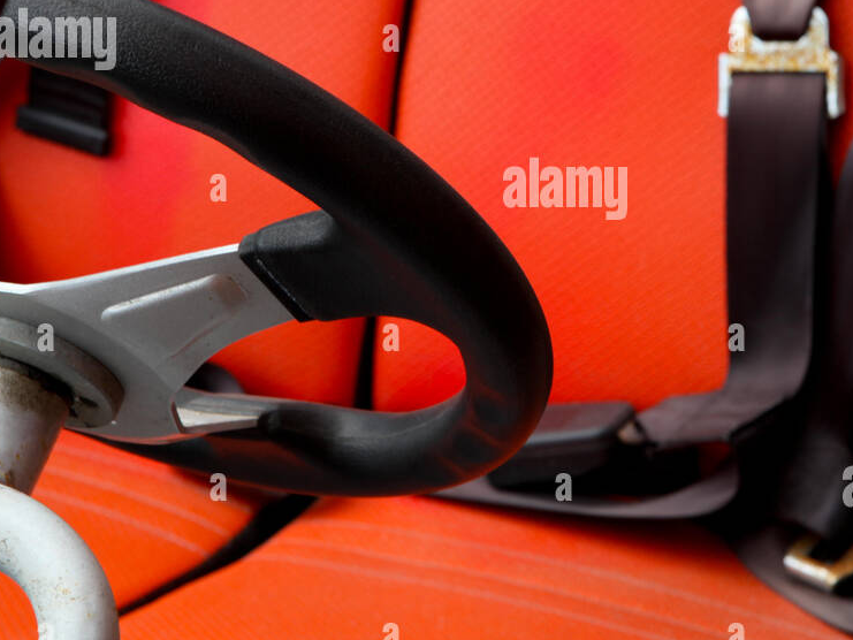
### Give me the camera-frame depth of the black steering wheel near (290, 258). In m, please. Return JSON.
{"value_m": 0.756}

